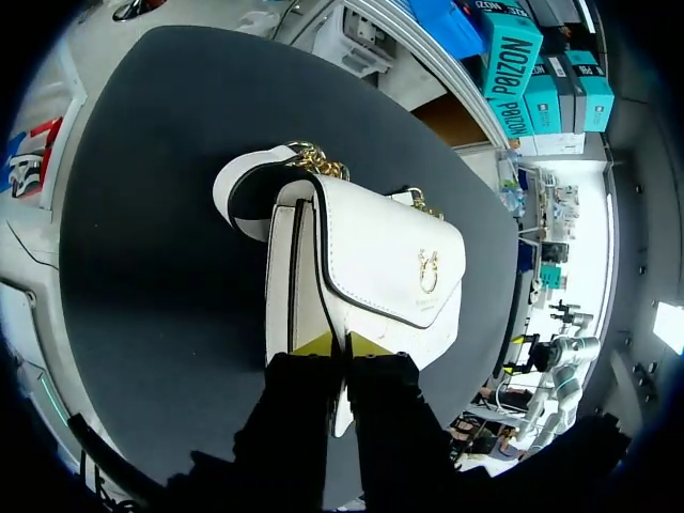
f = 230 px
From the camera, how far is the spot at column 400, row 310?
A. 13 cm
B. 27 cm
C. 54 cm
A. 13 cm
Now find how far the spot at column 308, row 234 is from the spot at column 400, row 310.
A. 29 cm
B. 11 cm
C. 7 cm
D. 18 cm
C. 7 cm
How far are the spot at column 451, row 81 and the spot at column 277, row 299 from each other?
A. 161 cm
B. 352 cm
C. 74 cm
D. 771 cm
C. 74 cm
